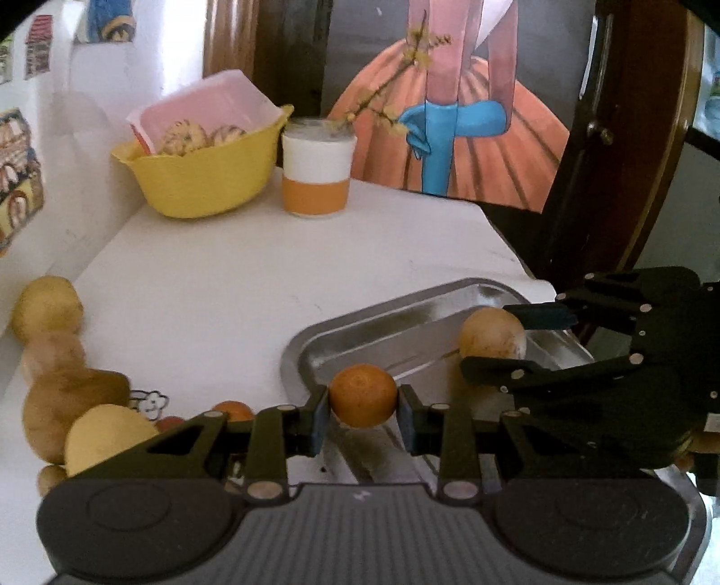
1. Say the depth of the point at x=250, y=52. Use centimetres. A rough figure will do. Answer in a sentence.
The point at x=250, y=52 lies at roughly 34 centimetres from the camera.
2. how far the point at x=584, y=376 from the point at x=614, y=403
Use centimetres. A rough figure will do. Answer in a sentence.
The distance separating the point at x=584, y=376 and the point at x=614, y=403 is roughly 2 centimetres.
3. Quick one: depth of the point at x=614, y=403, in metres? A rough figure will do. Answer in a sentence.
The z-distance from the camera to the point at x=614, y=403 is 0.10 metres.
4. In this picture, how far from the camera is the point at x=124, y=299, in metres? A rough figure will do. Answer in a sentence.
Relative to the camera, the point at x=124, y=299 sits at a depth of 0.23 metres.
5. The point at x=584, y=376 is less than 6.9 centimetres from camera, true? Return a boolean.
False
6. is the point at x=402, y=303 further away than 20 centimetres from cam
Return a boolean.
True
